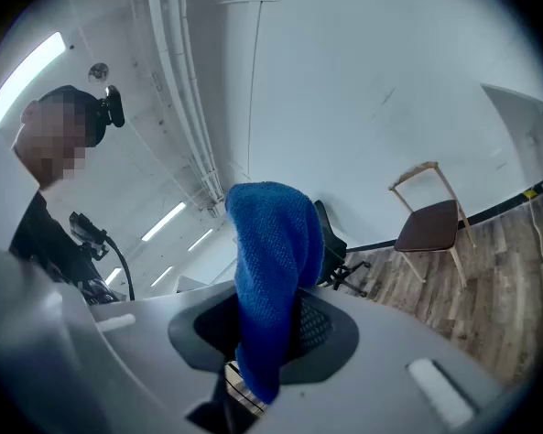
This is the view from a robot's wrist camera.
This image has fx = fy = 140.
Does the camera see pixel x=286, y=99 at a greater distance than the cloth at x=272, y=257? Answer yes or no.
yes

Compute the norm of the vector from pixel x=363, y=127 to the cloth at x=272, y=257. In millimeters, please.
My estimate is 1135 millimeters.

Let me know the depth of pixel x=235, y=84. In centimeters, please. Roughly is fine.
Pixel x=235, y=84 sits about 117 centimeters away.

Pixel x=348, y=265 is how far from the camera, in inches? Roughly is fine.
It's about 69 inches away.

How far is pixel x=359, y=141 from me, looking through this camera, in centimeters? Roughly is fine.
85 centimeters or so.

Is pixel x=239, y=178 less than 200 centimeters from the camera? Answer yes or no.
no

